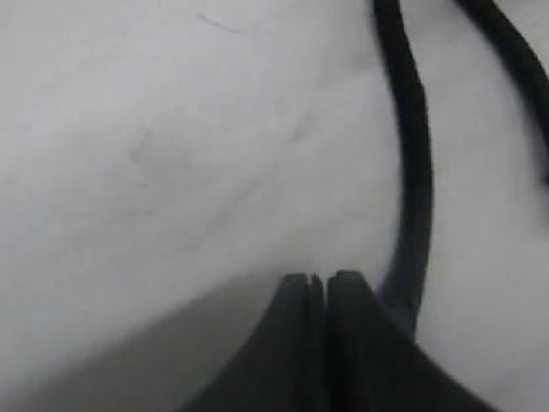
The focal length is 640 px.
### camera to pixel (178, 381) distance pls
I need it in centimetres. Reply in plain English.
About 16.4 cm.

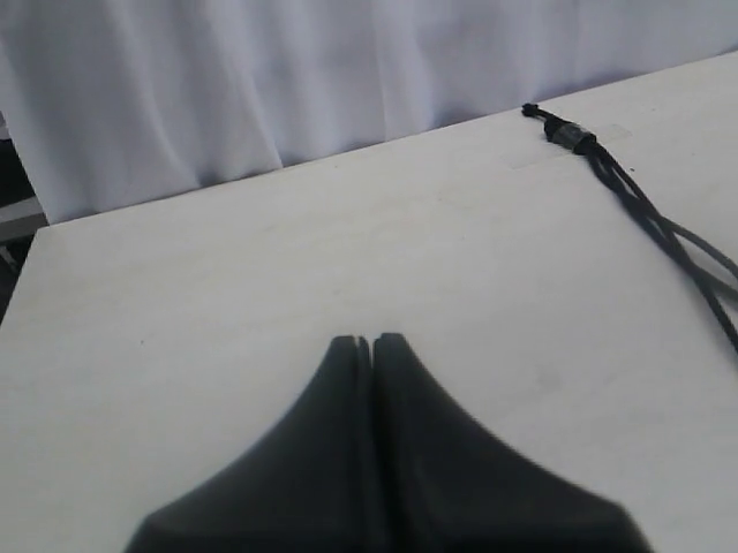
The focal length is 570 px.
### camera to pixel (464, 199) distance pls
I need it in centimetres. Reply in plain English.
About 55.5 cm.

